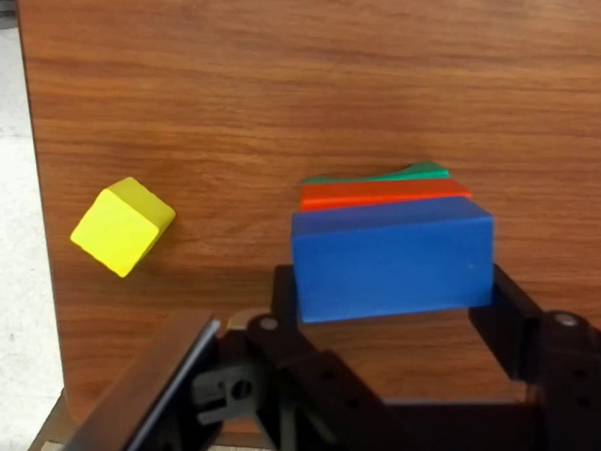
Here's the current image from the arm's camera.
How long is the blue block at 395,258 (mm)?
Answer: 61 millimeters.
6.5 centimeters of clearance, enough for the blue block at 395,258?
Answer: yes
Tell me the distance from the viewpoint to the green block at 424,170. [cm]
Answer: Close to 21.4 centimeters.
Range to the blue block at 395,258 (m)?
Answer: Close to 0.149 meters.
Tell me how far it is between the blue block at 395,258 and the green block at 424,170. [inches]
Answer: 3.1 inches
